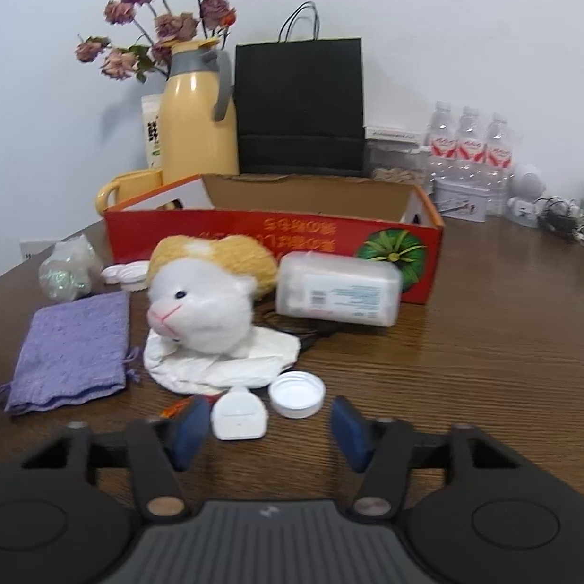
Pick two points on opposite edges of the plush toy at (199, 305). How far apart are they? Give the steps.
Physical size ≈ 6.5 cm
Endpoints: (148, 294), (252, 317)
Size in pixels = sqrt((252 - 148)^2 + (317 - 294)^2) = 107 px
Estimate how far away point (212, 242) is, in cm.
25.8
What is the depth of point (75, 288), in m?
0.29
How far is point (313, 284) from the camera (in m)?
0.23
